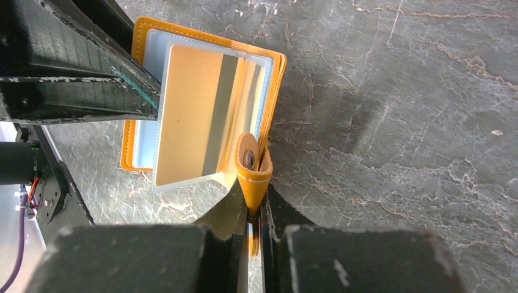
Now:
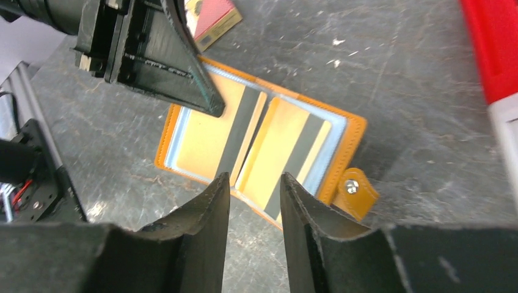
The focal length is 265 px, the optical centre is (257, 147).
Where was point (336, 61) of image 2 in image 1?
out of view
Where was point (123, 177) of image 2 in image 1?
[111, 170]
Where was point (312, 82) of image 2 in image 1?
[300, 21]
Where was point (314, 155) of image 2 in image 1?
moved
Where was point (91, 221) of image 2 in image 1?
[94, 219]
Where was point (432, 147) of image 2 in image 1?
[500, 107]
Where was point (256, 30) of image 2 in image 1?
out of view
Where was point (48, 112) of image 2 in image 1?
hidden
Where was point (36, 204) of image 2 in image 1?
[46, 203]
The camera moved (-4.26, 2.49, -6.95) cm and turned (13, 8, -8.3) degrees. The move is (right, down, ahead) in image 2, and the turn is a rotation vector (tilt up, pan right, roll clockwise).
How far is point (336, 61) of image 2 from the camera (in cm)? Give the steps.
Same point in image 1: out of view, so can't triangulate
Depth by eye ≈ 25.8 cm
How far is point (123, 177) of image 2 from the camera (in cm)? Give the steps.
Same point in image 1: (111, 170)
Lens distortion: small
With the camera's turn undone = (111, 170) rotated by (-13, -8, 8.3) degrees = (44, 210)
Disparity in x = 44 - 123 = -79 px
Pixels from centre = 44 - 257 = -213 px
Depth = (focal length · move right - pixels from centre · move ahead) / disparity = (265 · (-4.26) - (-213) · (-6.95)) / (-79) = (-1128.9 - 1480.35) / (-79) = -2609.25 / (-79) = 33.0 cm
